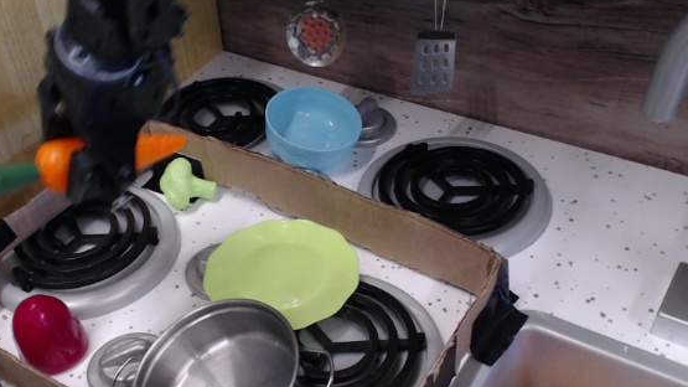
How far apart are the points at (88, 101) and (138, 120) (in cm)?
3.7
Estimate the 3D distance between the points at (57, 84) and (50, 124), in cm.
2.6
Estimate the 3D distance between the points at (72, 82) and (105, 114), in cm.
2.2
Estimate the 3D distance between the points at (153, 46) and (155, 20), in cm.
1.9
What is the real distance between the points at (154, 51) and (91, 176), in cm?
8.2
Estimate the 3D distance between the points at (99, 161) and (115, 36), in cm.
7.4
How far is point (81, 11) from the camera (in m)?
0.34
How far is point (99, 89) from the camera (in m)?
0.37
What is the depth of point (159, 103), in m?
0.40
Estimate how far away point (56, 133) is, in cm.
44.0
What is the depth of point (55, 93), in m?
0.41
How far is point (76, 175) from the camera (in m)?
0.41
